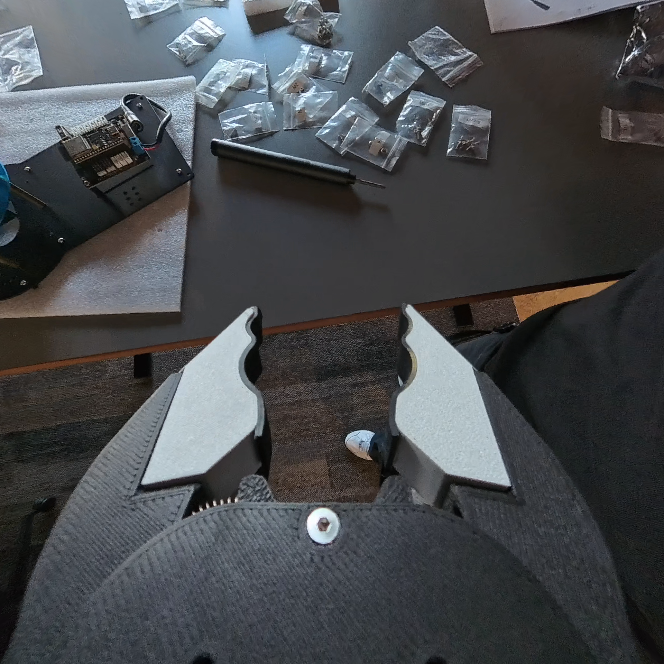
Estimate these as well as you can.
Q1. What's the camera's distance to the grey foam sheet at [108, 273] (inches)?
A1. 11.4

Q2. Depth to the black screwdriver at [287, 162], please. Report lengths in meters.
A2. 0.290

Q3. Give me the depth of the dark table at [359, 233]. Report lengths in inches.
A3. 11.3

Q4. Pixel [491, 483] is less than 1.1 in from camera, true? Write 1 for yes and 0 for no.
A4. 0

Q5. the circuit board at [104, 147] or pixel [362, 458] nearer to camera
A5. circuit board at [104, 147]

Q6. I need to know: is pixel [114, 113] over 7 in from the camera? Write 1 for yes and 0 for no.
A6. 1

